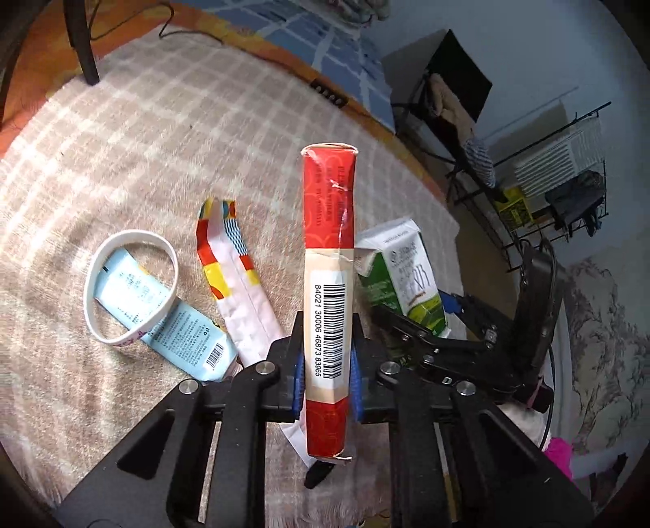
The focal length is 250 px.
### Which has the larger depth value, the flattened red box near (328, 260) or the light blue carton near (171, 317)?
The light blue carton, I'd say.

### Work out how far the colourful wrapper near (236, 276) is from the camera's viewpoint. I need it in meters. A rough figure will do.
Somewhere near 0.15 m.

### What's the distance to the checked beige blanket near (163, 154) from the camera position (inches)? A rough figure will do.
I'd estimate 6 in.

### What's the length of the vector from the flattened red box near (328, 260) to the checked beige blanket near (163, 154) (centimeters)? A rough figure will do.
That's roughly 15 cm.

